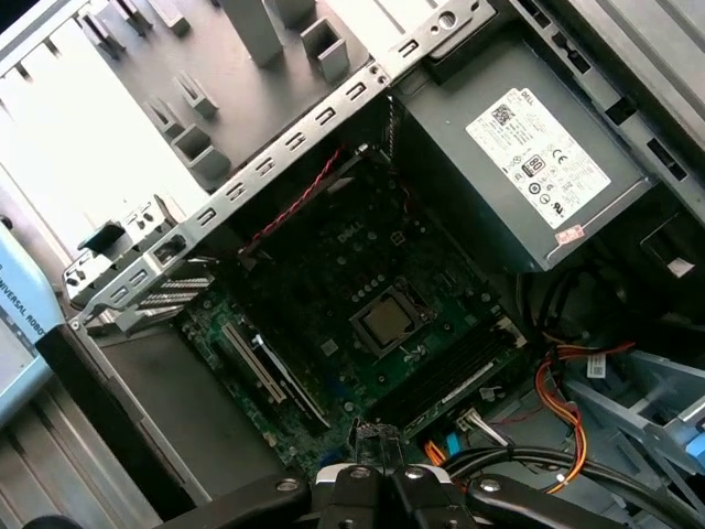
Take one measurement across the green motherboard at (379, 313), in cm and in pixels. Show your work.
Actual size ≈ 24.7 cm
Opposite edges: (248, 416), (461, 250)
Size in pixels = sqrt((461 - 248)^2 + (416 - 250)^2) = 270 px
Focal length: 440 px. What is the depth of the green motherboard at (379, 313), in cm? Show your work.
Distance from the camera = focal length * actual size / size in pixels = 440 * 24.7 / 270 = 40.3 cm
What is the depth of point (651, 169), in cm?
23.8
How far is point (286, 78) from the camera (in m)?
0.420
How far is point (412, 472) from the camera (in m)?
0.110
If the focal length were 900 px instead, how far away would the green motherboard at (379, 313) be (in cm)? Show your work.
Distance from the camera = focal length * actual size / size in pixels = 900 * 24.7 / 270 = 82.3 cm
